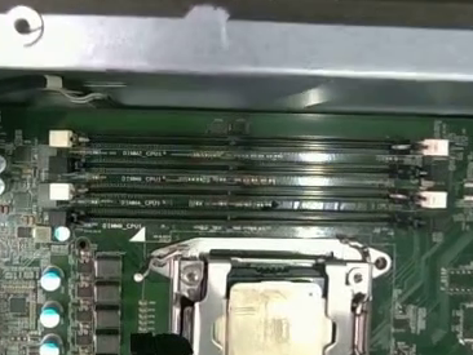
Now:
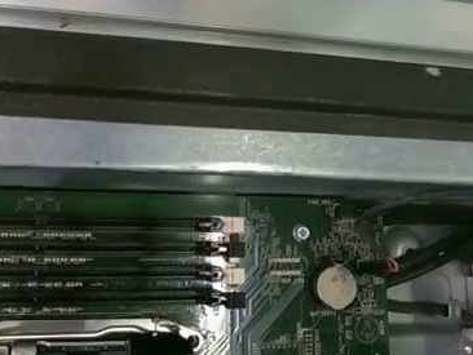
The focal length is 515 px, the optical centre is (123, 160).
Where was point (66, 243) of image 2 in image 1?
[257, 164]
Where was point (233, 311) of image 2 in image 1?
[423, 235]
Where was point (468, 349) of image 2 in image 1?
out of view
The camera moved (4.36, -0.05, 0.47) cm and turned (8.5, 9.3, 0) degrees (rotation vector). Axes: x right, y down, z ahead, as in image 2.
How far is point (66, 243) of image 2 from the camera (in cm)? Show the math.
Match in image 1: (257, 164)
Lens distortion: small
Without the rotation = (257, 164) rotated by (-8.5, -9.3, 0) degrees = (172, 240)
Parallax in x = 172 - 66 = 106 px
Pixels from centre = 172 - 123 = 49 px
Depth = (focal length * move right - pixels from centre * move ahead) / parallax = (515 * 4.36 - 49 * 0.47) / 106 = (2245.4 - 23.03) / 106 = 2222.37 / 106 = 21.0 cm
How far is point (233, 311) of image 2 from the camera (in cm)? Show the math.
Match in image 1: (423, 235)
Lens distortion: small
Without the rotation = (423, 235) rotated by (-8.5, -9.3, 0) degrees = (327, 306)
Parallax in x = 327 - 233 = 94 px
Pixels from centre = 327 - 123 = 204 px
Depth = (focal length * move right - pixels from centre * move ahead) / parallax = (515 * 4.36 - 204 * 0.47) / 94 = (2245.4 - 95.88) / 94 = 2149.52 / 94 = 22.9 cm
